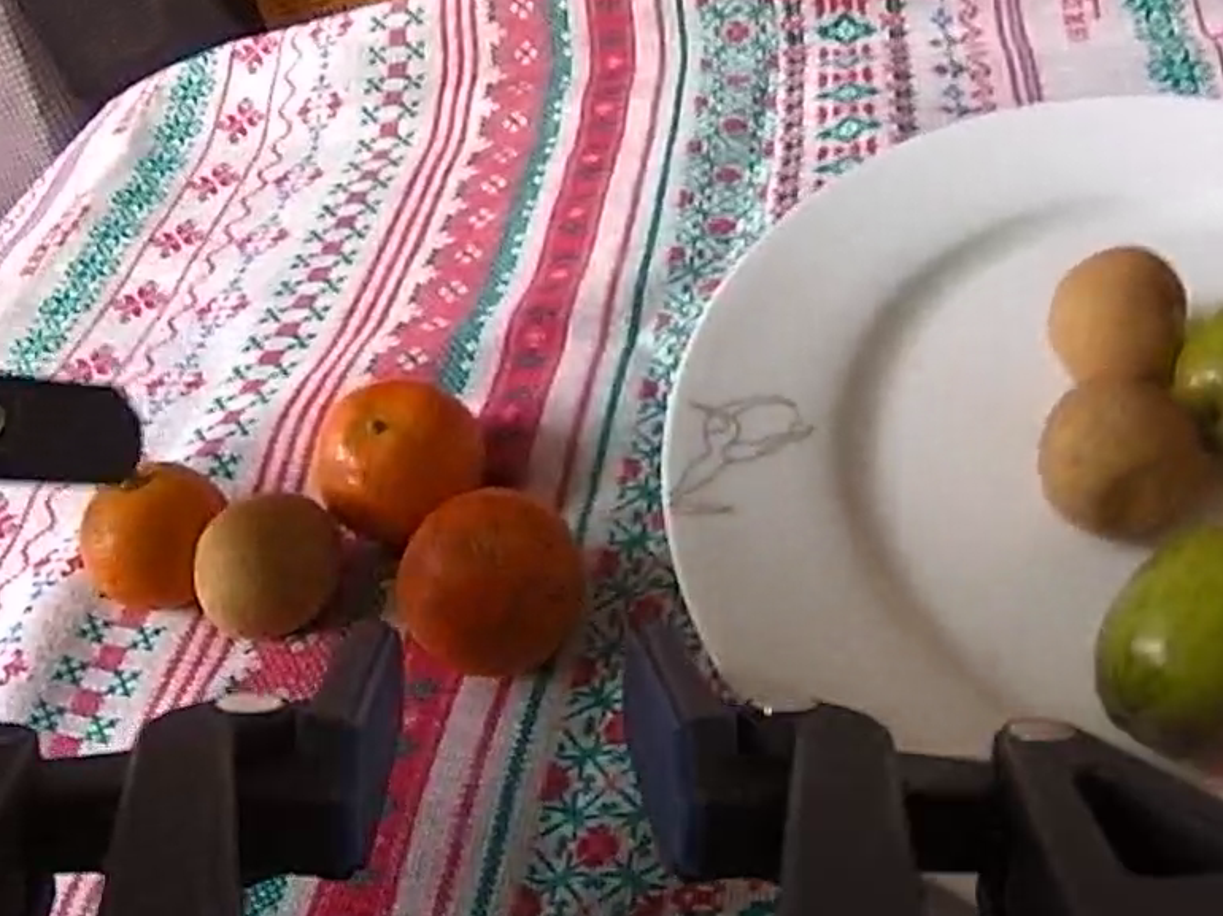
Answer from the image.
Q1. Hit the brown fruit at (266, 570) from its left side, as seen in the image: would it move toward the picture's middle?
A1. yes

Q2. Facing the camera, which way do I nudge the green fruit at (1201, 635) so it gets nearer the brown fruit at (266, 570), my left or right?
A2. right

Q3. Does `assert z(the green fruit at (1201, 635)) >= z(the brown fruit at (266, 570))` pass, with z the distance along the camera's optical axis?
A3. no

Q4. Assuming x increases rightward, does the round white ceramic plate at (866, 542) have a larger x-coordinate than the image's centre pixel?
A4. yes

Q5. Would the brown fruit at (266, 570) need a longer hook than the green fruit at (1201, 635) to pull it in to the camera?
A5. yes

